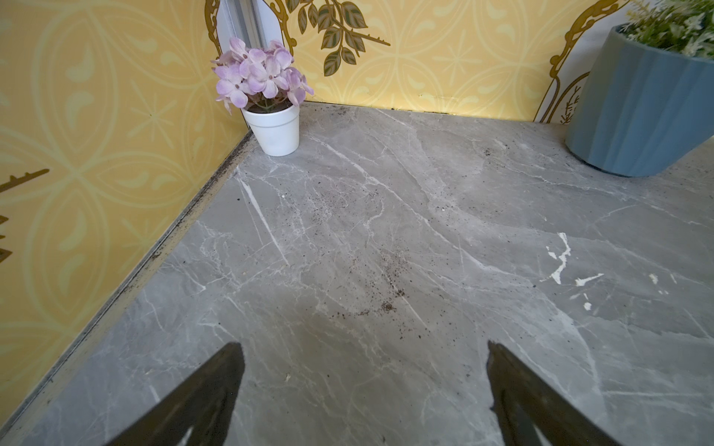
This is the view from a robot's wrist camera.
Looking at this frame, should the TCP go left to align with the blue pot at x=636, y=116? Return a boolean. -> False
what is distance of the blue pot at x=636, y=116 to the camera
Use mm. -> About 252mm from the camera.
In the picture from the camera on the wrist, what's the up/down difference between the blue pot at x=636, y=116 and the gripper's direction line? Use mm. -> 58mm up.
